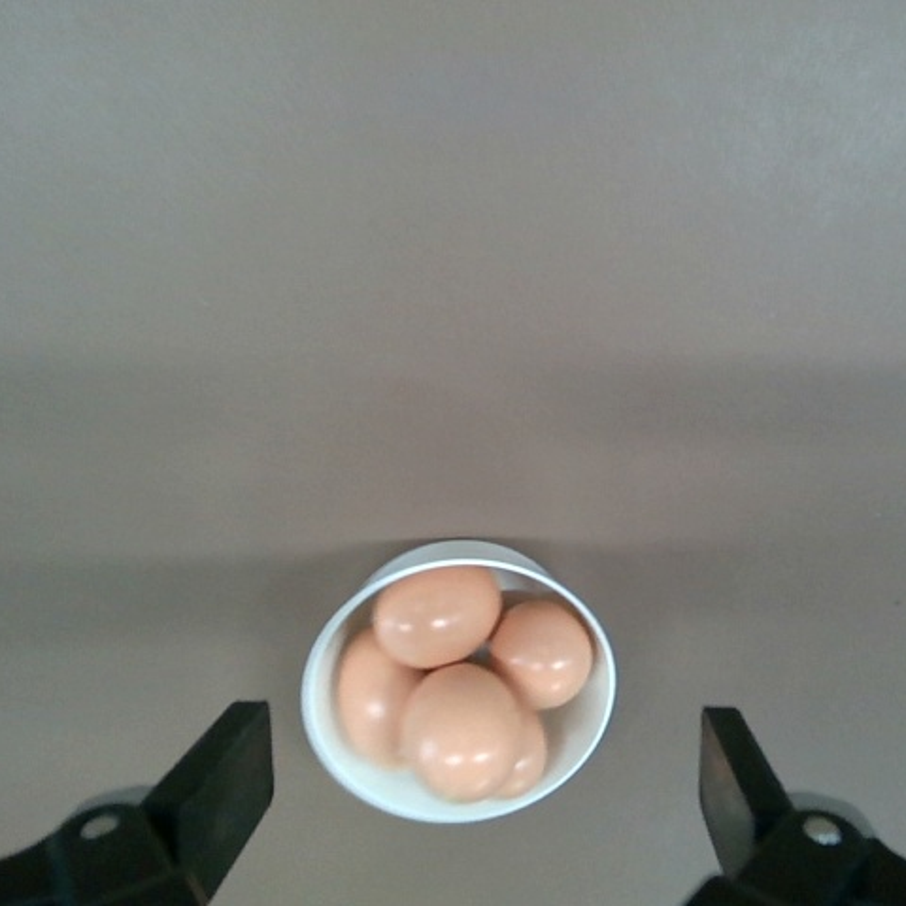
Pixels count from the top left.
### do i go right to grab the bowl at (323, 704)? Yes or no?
no

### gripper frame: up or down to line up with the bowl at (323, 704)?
down

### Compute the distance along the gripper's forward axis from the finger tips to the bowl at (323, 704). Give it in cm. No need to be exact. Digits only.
11

